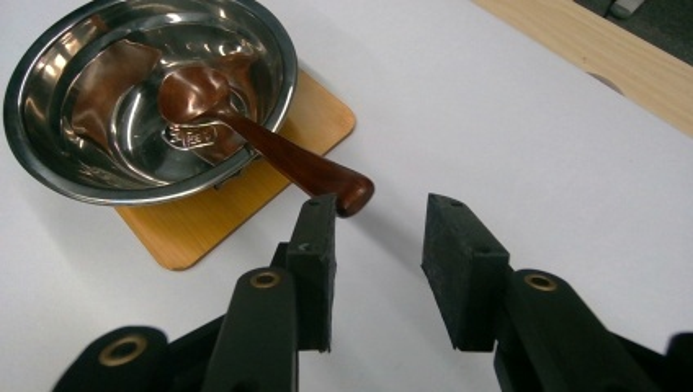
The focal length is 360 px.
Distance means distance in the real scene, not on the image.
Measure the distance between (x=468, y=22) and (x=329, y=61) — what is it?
0.111m

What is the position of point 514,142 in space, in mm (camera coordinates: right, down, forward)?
(106, -34, 224)

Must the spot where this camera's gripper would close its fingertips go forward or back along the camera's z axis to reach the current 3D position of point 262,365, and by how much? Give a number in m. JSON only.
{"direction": "back", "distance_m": 0.061}

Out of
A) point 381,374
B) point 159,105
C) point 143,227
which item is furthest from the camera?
point 159,105

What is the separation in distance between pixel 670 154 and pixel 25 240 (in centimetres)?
38.3

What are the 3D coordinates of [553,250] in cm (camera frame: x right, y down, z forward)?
(11.5, 3.0, 19.6)

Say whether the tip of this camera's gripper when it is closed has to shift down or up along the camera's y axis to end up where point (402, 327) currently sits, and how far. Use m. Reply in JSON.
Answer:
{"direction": "down", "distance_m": 0.059}

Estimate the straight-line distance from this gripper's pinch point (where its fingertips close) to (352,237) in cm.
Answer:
8.5

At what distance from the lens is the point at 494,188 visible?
21.0 centimetres

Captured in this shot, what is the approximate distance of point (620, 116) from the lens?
0.235 m

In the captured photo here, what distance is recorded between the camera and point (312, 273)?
0.072 meters

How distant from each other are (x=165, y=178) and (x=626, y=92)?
1.098ft

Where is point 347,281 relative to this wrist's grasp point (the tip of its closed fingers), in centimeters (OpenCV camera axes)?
(-0.8, 3.8, 7.4)

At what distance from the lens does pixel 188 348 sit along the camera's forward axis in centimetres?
6.1

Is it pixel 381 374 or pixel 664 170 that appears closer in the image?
pixel 381 374

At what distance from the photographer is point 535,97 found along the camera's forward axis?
0.239 metres

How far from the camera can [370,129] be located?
22.5cm

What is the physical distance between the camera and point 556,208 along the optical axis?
0.207 meters

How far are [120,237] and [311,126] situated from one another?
12.4 cm

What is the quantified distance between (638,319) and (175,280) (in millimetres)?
241

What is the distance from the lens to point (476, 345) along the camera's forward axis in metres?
0.075

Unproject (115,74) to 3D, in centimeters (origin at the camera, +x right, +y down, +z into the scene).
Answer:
(-13.4, -7.1, 20.4)

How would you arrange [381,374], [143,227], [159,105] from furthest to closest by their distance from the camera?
[159,105] > [143,227] > [381,374]

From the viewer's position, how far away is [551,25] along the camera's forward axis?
30.0 centimetres

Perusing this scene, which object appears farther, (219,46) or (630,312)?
(219,46)

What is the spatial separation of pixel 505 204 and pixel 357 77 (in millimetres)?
126
